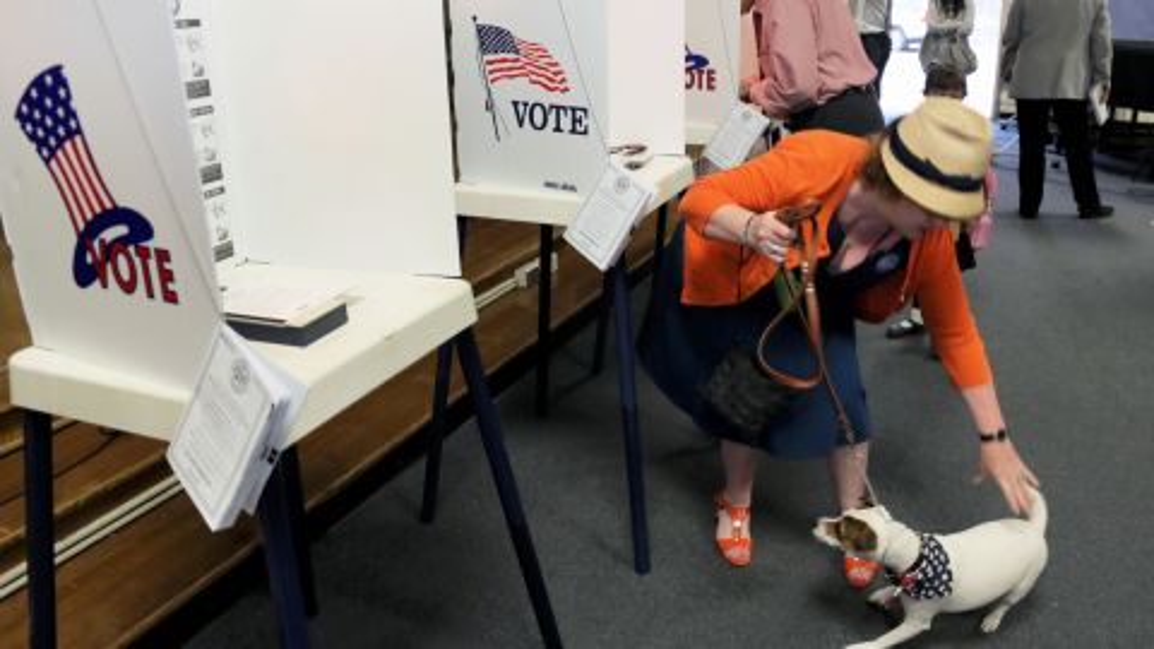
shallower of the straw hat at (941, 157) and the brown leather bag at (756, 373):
straw hat
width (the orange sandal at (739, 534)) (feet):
0.3
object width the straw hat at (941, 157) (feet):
0.8
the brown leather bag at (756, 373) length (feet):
2.0
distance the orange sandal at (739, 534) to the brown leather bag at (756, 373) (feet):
2.1
